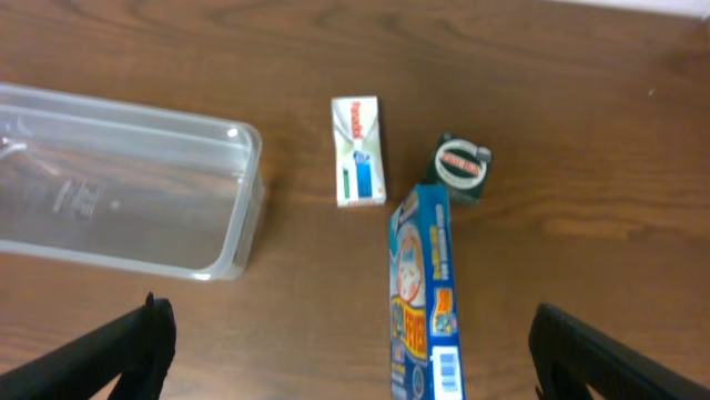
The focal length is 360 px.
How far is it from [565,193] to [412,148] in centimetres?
18.1

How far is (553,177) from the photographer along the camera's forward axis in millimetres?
412

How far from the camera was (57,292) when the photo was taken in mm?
347

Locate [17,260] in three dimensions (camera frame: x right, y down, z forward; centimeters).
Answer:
(-33.3, 6.2, 35.5)

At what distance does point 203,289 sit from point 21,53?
374mm

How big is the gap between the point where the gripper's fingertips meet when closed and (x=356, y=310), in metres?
0.27

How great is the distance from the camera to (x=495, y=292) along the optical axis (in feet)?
1.20

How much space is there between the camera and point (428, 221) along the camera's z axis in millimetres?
278

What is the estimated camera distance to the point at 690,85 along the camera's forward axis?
0.47 metres

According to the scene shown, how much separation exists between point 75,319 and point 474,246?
40.0 cm

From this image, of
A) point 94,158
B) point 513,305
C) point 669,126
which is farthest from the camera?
point 669,126

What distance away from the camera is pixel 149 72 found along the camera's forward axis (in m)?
0.43

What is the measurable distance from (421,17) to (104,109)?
15.33 inches

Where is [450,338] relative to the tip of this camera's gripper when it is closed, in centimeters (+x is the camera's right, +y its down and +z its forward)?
(6.9, 6.3, 15.6)

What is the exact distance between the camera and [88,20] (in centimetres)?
45.3

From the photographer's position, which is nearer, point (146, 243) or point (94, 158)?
point (146, 243)

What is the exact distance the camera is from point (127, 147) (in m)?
0.38

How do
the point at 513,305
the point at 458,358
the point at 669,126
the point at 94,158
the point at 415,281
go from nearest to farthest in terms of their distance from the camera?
the point at 458,358 < the point at 415,281 < the point at 513,305 < the point at 94,158 < the point at 669,126

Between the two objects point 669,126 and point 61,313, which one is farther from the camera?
point 669,126

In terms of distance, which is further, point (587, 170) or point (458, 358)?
point (587, 170)

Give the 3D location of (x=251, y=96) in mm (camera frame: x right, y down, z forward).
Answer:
(-120, -122, 428)

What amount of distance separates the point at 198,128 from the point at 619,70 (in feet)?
1.71

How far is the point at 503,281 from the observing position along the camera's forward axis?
370 mm

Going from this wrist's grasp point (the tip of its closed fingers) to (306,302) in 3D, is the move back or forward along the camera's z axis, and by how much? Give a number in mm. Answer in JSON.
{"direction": "forward", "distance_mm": 260}

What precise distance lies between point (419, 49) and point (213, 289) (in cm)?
37.7

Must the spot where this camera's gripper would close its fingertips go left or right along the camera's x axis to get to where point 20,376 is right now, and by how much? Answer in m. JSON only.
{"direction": "left", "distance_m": 0.053}

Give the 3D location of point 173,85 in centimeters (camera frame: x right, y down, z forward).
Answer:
(-21.3, -13.6, 42.8)
